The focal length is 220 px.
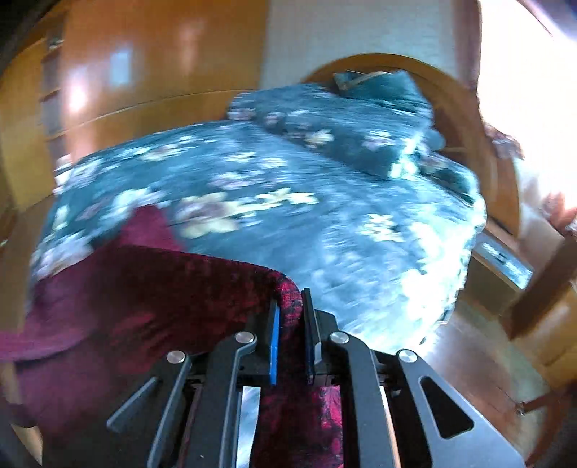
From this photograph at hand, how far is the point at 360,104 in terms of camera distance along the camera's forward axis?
100.1cm

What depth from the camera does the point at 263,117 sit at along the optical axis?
1060 mm

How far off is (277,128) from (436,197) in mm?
801

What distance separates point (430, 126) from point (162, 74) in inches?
86.72

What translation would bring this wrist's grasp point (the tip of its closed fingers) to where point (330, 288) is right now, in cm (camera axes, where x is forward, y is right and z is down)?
(22.7, 6.9, 4.2)

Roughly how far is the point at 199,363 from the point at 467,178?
1.157m

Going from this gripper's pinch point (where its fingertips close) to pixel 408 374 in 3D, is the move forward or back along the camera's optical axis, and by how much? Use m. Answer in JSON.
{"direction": "back", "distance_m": 0.079}

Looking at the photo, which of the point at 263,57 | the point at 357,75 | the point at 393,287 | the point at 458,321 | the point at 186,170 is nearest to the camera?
the point at 393,287

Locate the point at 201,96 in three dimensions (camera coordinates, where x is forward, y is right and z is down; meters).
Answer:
(1.781, -0.883, -1.475)

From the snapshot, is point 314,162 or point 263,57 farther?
point 263,57

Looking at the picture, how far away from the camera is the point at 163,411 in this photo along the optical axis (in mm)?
37

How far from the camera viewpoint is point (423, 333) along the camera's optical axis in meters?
0.333

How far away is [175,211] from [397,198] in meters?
0.632

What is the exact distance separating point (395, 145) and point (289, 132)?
50.3 centimetres

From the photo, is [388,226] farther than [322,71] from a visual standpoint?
No

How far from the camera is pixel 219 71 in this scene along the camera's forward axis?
5.624 ft

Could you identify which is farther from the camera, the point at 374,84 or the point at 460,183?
the point at 374,84

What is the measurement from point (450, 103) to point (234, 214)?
4.559 feet

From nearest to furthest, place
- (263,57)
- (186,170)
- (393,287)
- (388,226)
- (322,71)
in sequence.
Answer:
1. (393,287)
2. (388,226)
3. (186,170)
4. (322,71)
5. (263,57)

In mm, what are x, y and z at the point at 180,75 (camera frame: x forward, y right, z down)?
(1479, -1031, -1589)

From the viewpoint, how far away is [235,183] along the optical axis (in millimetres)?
605

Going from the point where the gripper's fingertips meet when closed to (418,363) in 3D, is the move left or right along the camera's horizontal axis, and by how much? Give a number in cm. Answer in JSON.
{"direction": "right", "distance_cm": 4.1}

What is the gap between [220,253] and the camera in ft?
1.274

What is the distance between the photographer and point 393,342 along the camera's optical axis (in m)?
0.298

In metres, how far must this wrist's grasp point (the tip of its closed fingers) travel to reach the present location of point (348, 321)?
0.223

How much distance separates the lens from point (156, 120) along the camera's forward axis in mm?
1614

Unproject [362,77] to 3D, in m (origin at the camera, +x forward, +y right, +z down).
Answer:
(0.965, 0.432, -0.941)
